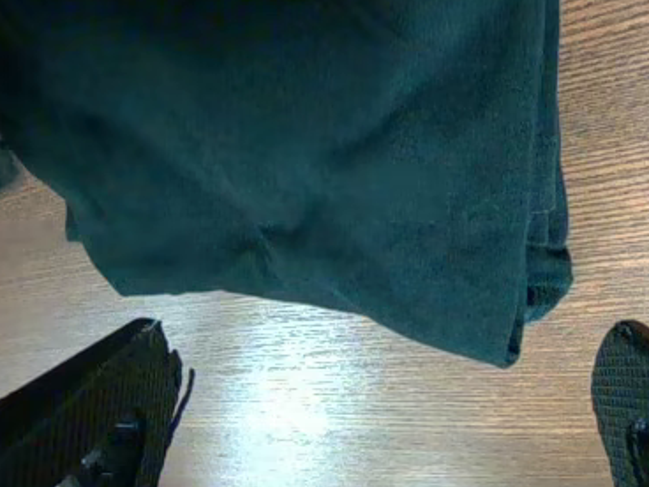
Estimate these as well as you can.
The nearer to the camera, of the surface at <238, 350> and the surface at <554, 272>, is the surface at <554, 272>.
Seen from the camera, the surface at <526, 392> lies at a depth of 23 cm.
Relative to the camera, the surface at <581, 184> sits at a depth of 18 cm.
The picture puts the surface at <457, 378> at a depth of 24 cm.
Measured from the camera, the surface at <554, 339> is 21 cm away.
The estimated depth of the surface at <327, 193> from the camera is 20 cm.
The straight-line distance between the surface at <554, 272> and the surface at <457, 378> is 7 cm.
